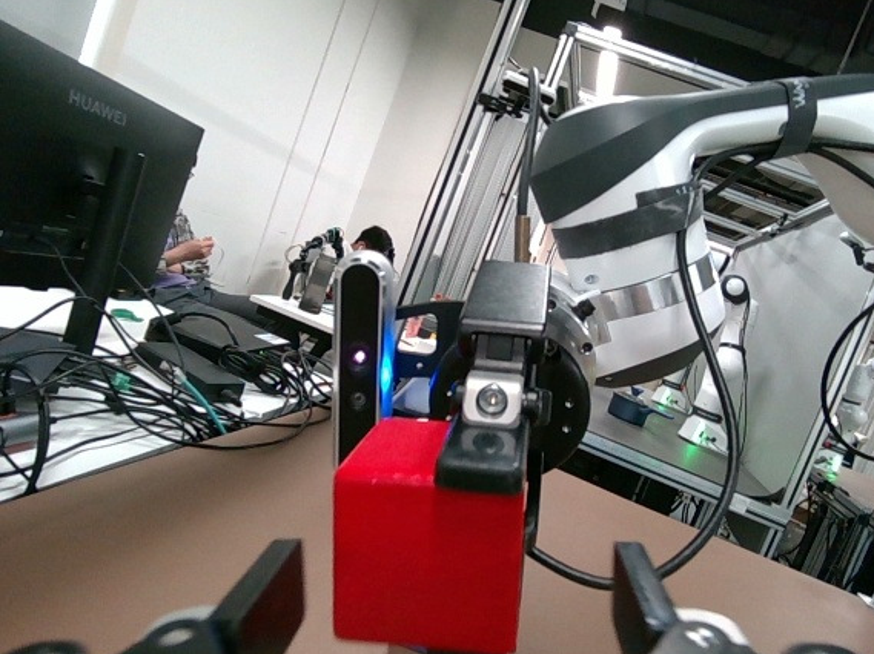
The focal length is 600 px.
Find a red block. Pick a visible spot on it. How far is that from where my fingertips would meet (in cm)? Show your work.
Where the fingertips would meet: pixel (459, 558), depth ≈ 16.4 cm
Red block: pixel (427, 556), depth ≈ 16.9 cm
Forward = object depth - fingertip depth = 16.9 - 16.4 = 0.5 cm
Right of the fingertips ≈ -0.9 cm
Down from the fingertips ≈ 0.1 cm
Distance = sqrt(forward^2 + right^2 + down^2) = sqrt(0.5^2 + (-0.9)^2 + 0.1^2) = 1.0 cm
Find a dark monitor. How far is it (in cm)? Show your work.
Pixel: (97, 161)
Edges: (64, 286), (101, 76)
Span in pixels = sqrt((101 - 64)^2 + (286 - 76)^2) = 213 px
Real span ≈ 31.4 cm
Distance = focal length * real span / span in pixels = 600 * 31.4 / 213 = 88.5 cm
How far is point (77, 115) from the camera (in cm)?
82.4
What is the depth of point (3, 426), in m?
0.63
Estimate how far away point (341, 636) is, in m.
0.17
